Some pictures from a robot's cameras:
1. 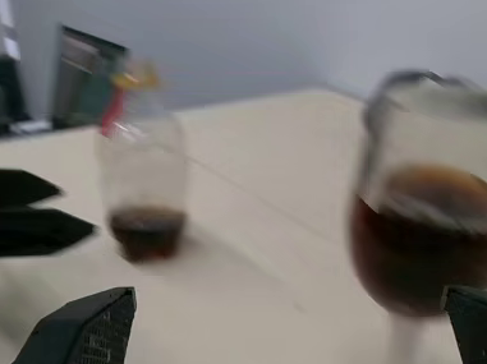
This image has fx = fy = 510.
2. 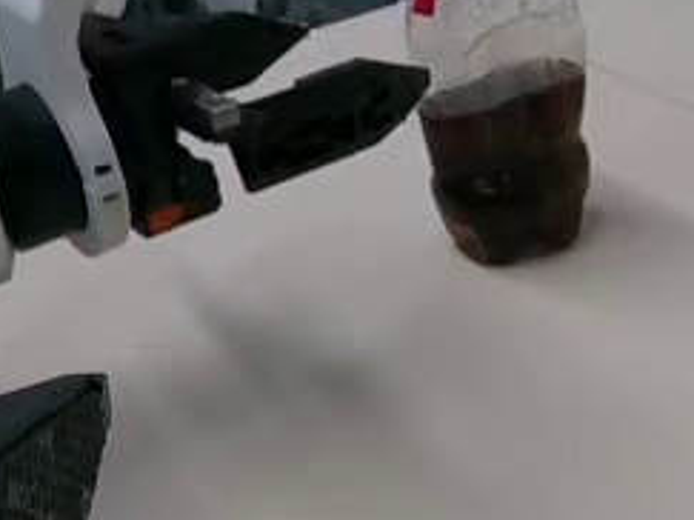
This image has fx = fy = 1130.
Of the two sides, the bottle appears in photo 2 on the right.
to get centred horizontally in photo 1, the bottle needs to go right.
